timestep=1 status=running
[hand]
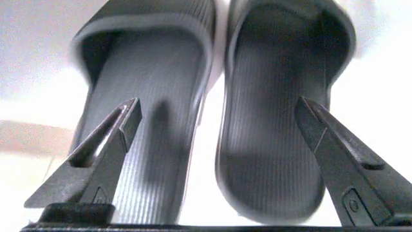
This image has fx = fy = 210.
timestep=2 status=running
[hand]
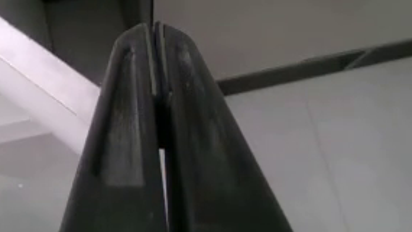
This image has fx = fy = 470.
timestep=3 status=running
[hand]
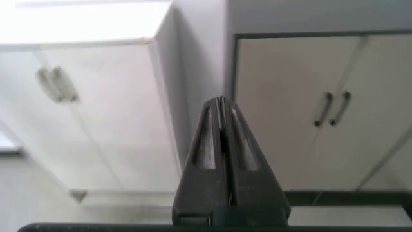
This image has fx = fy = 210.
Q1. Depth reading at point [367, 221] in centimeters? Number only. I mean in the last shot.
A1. 105.6

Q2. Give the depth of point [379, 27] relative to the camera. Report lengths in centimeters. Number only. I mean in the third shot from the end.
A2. 21.3

